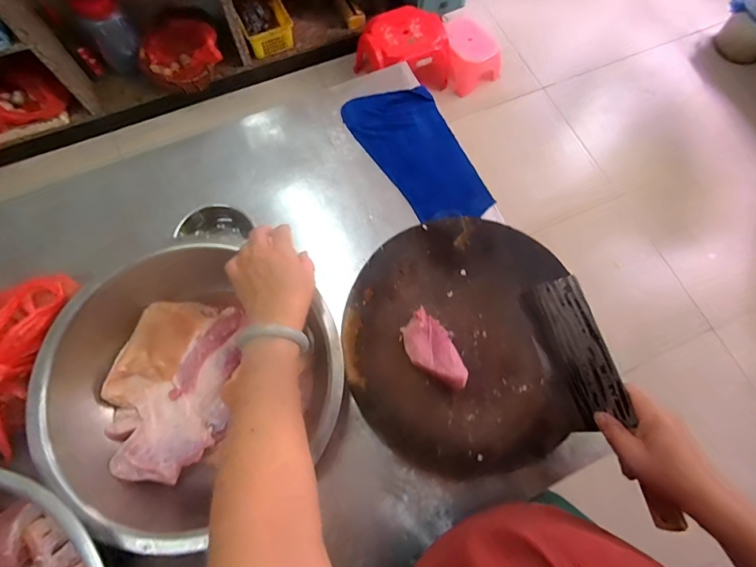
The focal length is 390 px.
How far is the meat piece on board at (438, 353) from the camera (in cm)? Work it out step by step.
Edges: (402, 326), (464, 388)
True size: about 12.4 cm
Size in the image = sqrt((464 - 402)^2 + (388 - 326)^2) = 88 px
Distance = focal length * true size / size in the image = 390 * 12.4 / 88 = 55.0 cm
